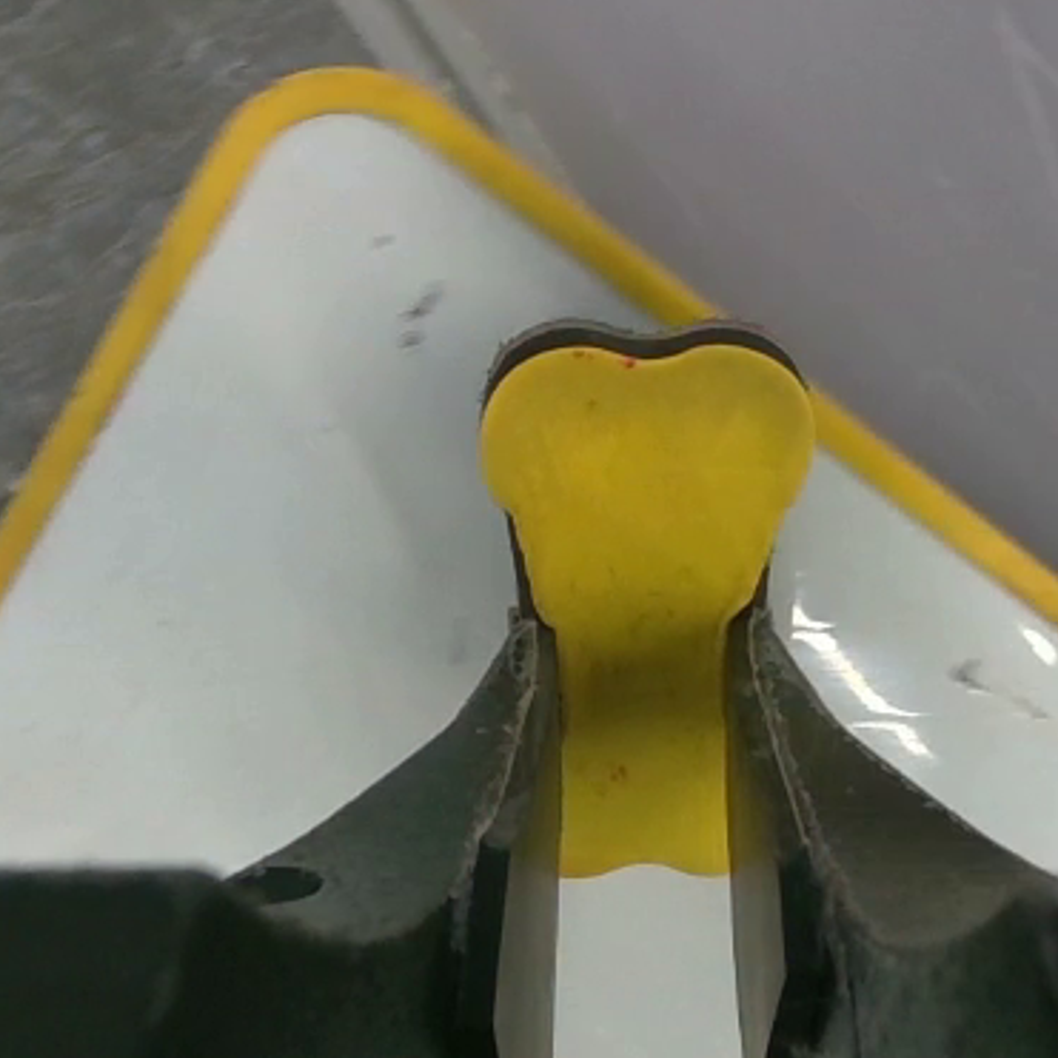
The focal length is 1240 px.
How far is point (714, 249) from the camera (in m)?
0.354
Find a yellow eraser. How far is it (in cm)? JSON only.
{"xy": [645, 497], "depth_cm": 13.7}
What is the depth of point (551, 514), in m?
0.138
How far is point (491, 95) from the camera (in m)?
0.356
